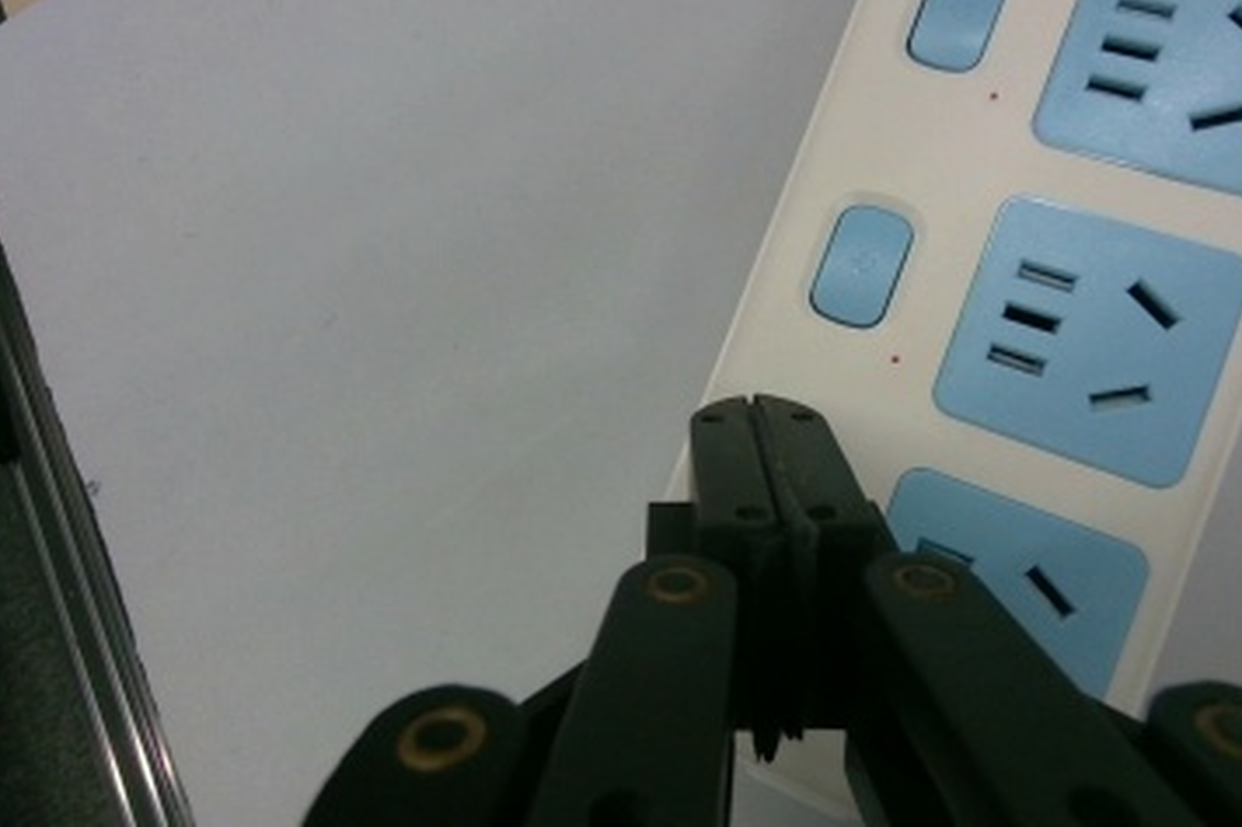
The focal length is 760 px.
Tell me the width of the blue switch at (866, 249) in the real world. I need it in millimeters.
Around 10 mm.

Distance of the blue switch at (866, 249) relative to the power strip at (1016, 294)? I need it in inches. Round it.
Around 1 in.

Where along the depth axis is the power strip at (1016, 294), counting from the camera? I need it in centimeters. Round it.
Around 11 cm.

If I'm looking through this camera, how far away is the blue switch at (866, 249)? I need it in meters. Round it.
Around 0.11 m.

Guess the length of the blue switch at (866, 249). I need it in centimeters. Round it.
Around 2 cm.

